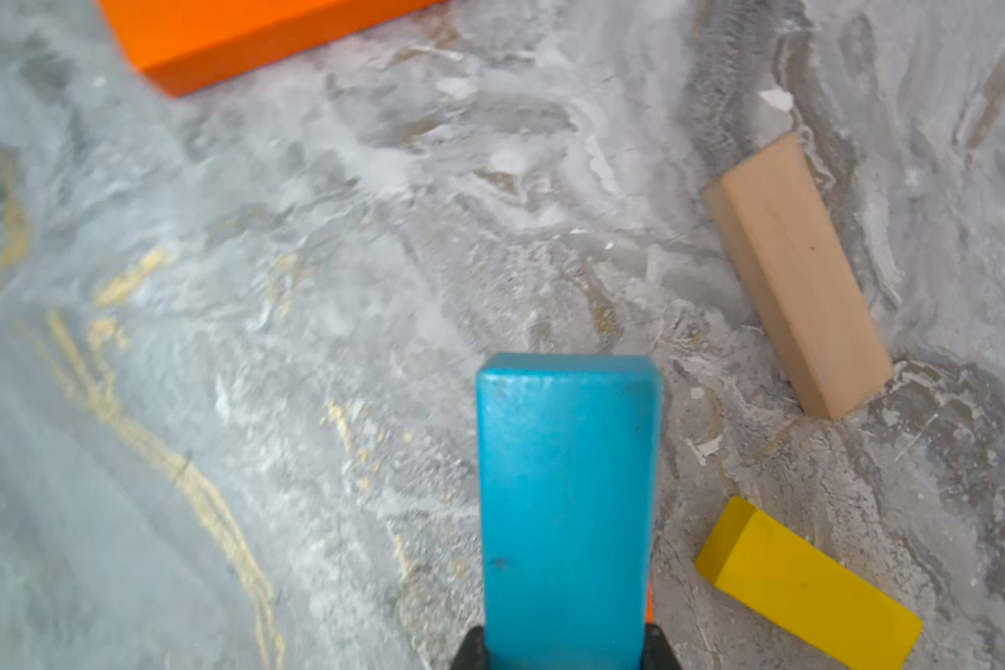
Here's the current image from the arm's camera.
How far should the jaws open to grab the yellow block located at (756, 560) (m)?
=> 0.030 m
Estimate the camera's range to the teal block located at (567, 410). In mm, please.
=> 70 mm from the camera.
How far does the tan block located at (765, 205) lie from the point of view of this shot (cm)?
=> The tan block located at (765, 205) sits about 15.1 cm away.
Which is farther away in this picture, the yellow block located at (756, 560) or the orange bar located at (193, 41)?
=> Probably the yellow block.
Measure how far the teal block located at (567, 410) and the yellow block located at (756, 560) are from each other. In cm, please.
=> roughly 12.7 cm
